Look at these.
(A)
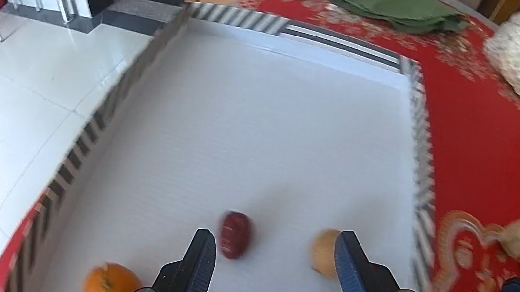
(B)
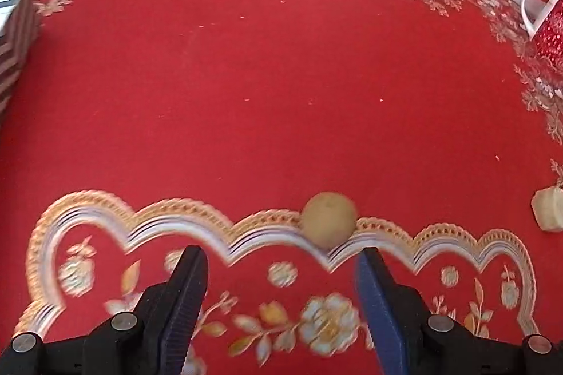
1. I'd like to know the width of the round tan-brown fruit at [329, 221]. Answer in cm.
2.5
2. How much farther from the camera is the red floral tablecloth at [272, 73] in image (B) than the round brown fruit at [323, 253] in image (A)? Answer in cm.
3.8
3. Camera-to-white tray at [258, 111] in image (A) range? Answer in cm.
23.1
